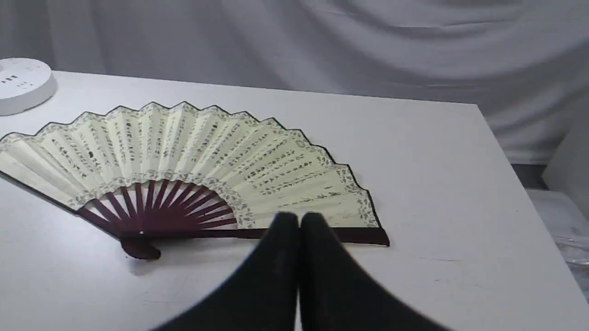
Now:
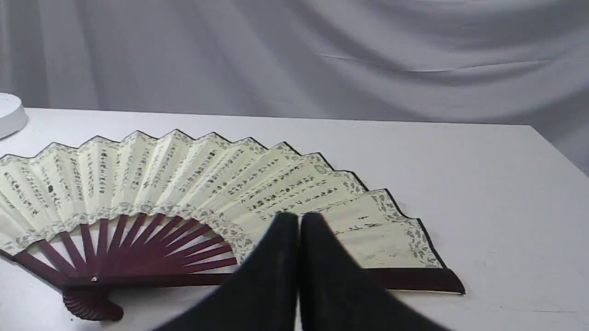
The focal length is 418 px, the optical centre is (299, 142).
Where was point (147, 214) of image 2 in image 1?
[169, 180]
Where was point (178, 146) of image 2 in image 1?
[187, 118]
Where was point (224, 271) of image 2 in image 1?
[229, 228]
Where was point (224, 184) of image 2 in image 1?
[225, 155]
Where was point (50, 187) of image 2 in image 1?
[90, 153]
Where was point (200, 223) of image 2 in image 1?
[209, 189]
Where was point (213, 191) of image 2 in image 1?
[217, 161]
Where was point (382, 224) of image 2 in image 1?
[341, 193]
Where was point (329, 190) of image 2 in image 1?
[305, 163]
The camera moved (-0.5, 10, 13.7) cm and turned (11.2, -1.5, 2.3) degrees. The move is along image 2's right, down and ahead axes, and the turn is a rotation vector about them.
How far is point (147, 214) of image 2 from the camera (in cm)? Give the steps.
In image 1: (169, 180)
Lens distortion: small
With the camera's turn undone = (169, 180) rotated by (-11.2, 1.5, -2.3) degrees = (179, 270)
Disparity in y = 270 − 214 = 56 px
Pixels from centre = 270 − 142 = 128 px
Depth = (focal length × move down − pixels from centre × move ahead) / disparity = (418 × 10 − 128 × 13.7) / 56 = (4180 − 1753.6) / 56 = 2426.4 / 56 = 43.3 cm
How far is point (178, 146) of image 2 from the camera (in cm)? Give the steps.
In image 1: (187, 118)
Lens distortion: small
With the camera's turn undone = (187, 118) rotated by (-11.2, 1.5, -2.3) degrees = (199, 204)
Disparity in y = 204 − 146 = 58 px
Pixels from centre = 204 − 142 = 62 px
Depth = (focal length × move down − pixels from centre × move ahead) / disparity = (418 × 10 − 62 × 13.7) / 58 = (4180 − 849.4) / 58 = 3330.6 / 58 = 57.4 cm
